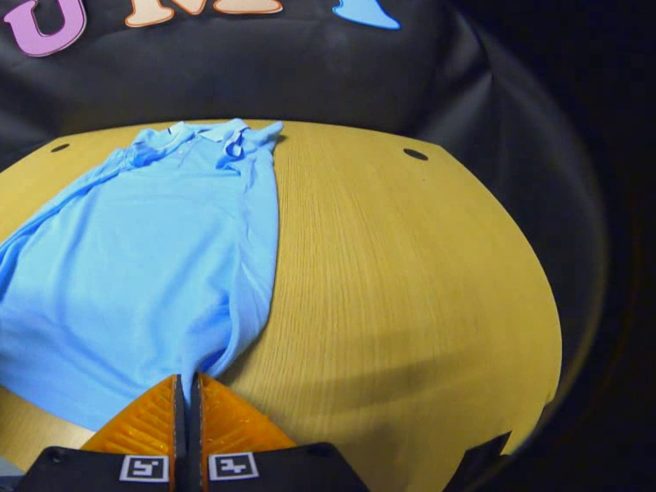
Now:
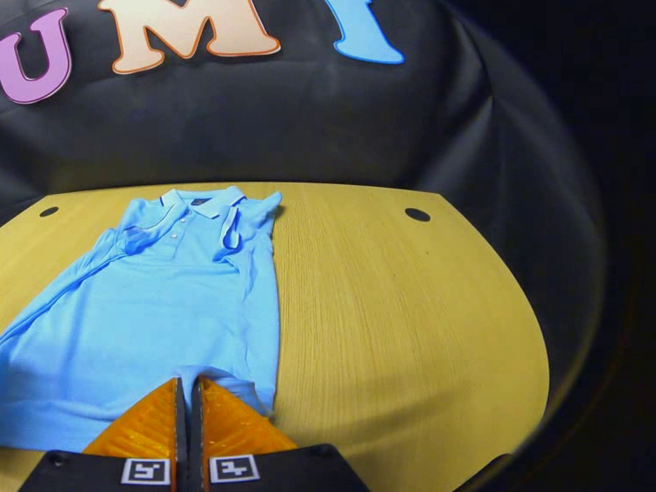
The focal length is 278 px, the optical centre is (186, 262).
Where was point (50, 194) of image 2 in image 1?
[61, 136]
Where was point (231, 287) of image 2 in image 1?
[233, 186]
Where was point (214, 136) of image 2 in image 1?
[220, 77]
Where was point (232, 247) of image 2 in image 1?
[235, 155]
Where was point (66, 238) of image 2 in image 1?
[77, 165]
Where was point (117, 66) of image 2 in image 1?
[130, 20]
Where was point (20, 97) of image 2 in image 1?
[35, 51]
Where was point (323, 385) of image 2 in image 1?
[325, 264]
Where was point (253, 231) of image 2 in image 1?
[255, 147]
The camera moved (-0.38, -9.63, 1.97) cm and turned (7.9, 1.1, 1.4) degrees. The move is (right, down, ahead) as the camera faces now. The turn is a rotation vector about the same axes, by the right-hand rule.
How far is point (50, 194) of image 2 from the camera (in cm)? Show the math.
Match in image 1: (61, 136)
Lens distortion: too large to triangulate
Depth by eye ≈ 73.2 cm
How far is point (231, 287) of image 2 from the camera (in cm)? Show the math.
Match in image 1: (233, 186)
Lens distortion: too large to triangulate
Depth by eye ≈ 33.2 cm
